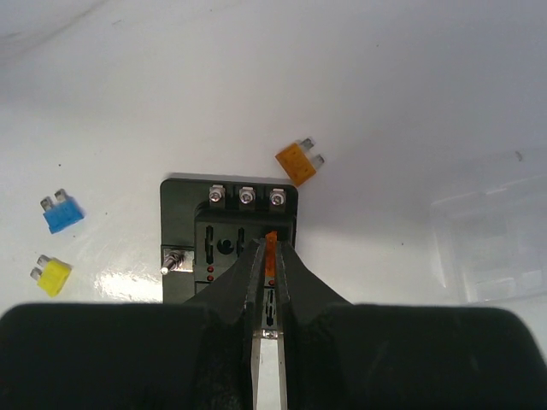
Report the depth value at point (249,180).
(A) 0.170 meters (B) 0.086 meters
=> (A) 0.170 meters
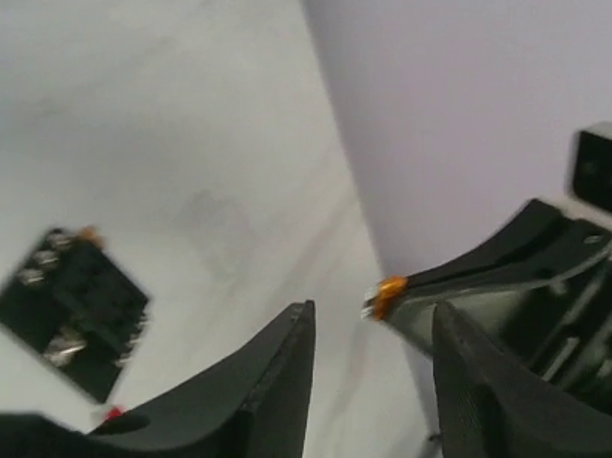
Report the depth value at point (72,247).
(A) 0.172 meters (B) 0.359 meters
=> (B) 0.359 meters
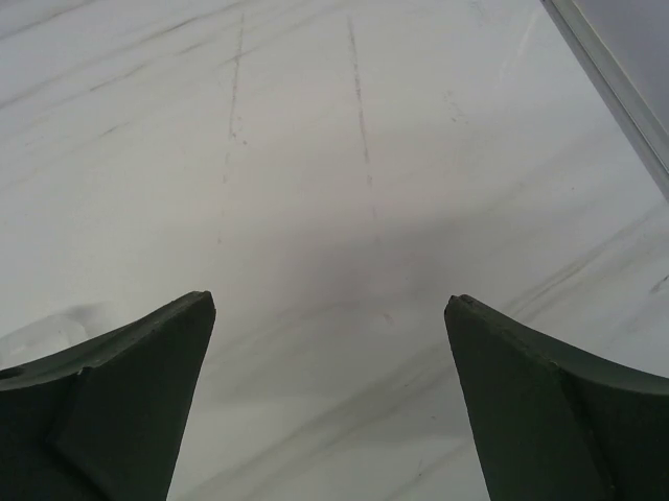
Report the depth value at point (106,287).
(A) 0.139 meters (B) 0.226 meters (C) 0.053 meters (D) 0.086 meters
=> (B) 0.226 meters
